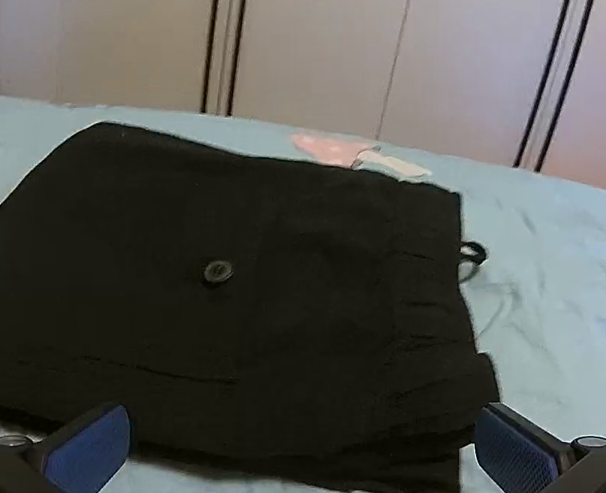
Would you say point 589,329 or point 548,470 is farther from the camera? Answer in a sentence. My answer is point 589,329.
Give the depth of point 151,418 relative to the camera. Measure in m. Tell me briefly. About 0.23 metres from the camera.
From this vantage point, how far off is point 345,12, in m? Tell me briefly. Estimated at 1.21 metres.
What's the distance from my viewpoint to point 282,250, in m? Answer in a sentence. It's roughly 0.32 metres from the lens.
